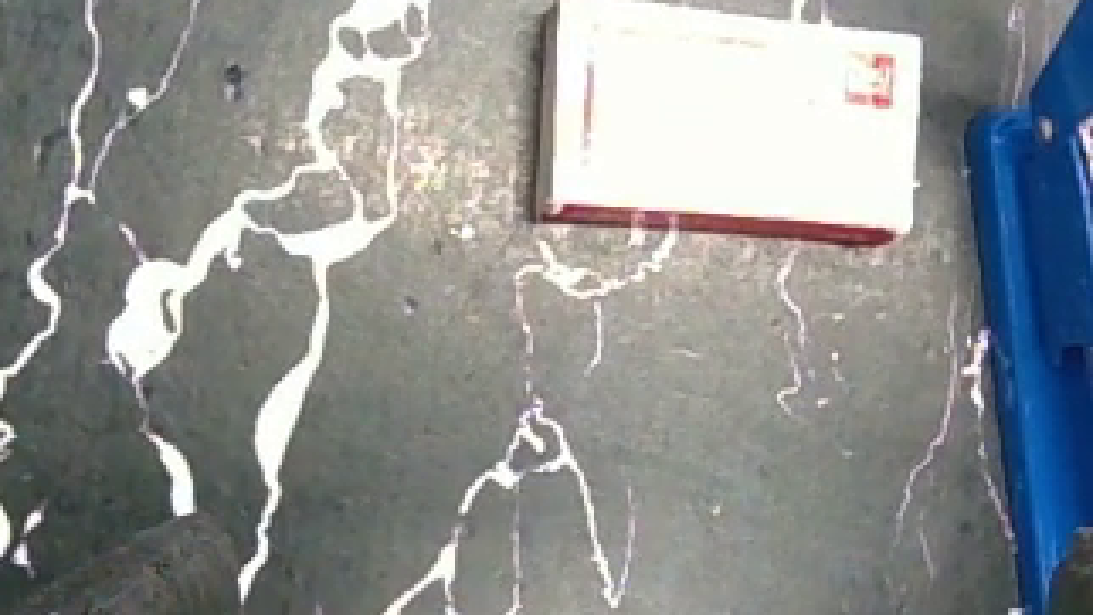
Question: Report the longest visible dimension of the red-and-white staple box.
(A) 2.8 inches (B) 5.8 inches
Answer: A

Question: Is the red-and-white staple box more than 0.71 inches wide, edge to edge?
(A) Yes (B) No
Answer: A

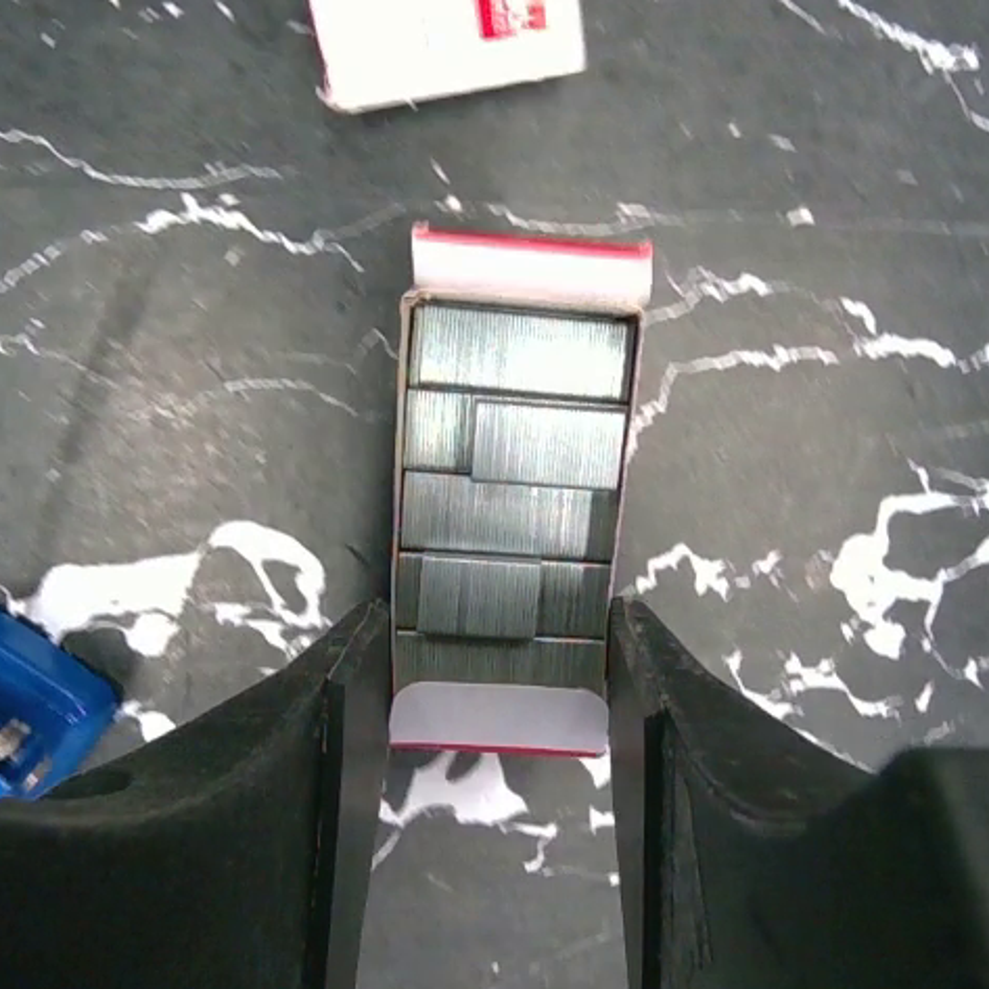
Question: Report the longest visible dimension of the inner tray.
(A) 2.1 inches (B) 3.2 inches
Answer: B

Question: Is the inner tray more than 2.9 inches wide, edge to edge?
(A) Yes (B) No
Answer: B

